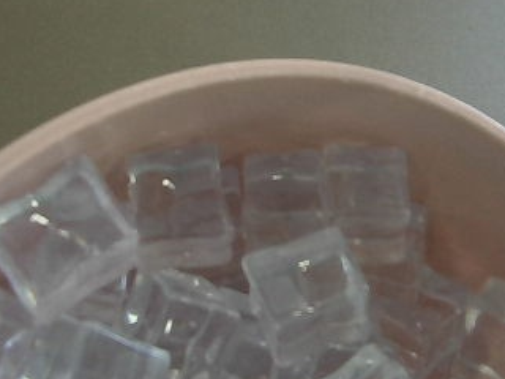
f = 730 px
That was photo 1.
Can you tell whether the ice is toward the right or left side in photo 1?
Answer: left
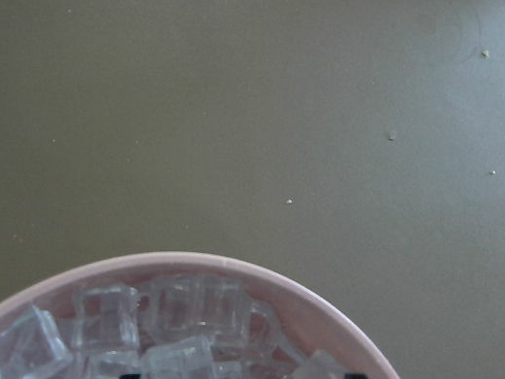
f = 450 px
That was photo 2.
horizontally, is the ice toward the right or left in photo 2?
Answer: left
